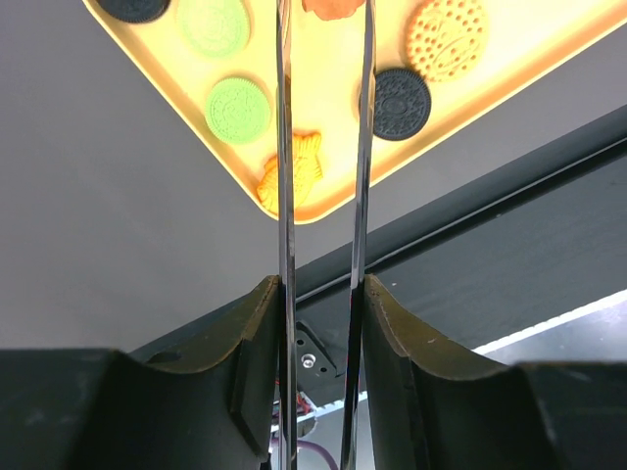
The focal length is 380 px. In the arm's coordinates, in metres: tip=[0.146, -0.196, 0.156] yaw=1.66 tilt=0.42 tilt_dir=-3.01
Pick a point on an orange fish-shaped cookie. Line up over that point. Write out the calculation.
Orange fish-shaped cookie: pixel (306, 146)
Going straight down, the gripper lands at: (327, 175)
Gap right in the picture ≈ -0.014 m
Gap up in the picture ≈ 0.023 m
Picture right, in the arm's axes = (cos(yaw), sin(yaw)) = (cos(1.66), sin(1.66)) = (-0.089, 0.996)
Picture up, in the arm's axes = (-sin(yaw), cos(yaw)) = (-0.996, -0.089)
Move = gap right * picture right + gap up * picture up = -0.014 * (-0.089, 0.996) + 0.023 * (-0.996, -0.089) = (-0.022, -0.016) m
Goal = tip + move = (0.146, -0.196) + (-0.022, -0.016) = (0.124, -0.212) m
Length of the move = sqrt((-0.022)^2 + (-0.016)^2) = 0.027 m
Lined up before moving (within 0.02 m)? 0.027 >= 0.02, so no
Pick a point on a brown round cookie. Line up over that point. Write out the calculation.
Brown round cookie: pixel (447, 33)
Going straight down, the gripper lands at: (327, 175)
Gap right in the picture ≈ 0.071 m
Gap up in the picture ≈ 0.091 m
Picture right, in the arm's axes = (cos(yaw), sin(yaw)) = (cos(1.66), sin(1.66)) = (-0.089, 0.996)
Picture up, in the arm's axes = (-sin(yaw), cos(yaw)) = (-0.996, -0.089)
Move = gap right * picture right + gap up * picture up = 0.071 * (-0.089, 0.996) + 0.091 * (-0.996, -0.089) = (-0.097, 0.063) m
Goal = tip + move = (0.146, -0.196) + (-0.097, 0.063) = (0.049, -0.133) m
Length of the move = sqrt((-0.097)^2 + 0.063^2) = 0.116 m
Lined up before moving (within 0.02 m)? 0.116 >= 0.02, so no
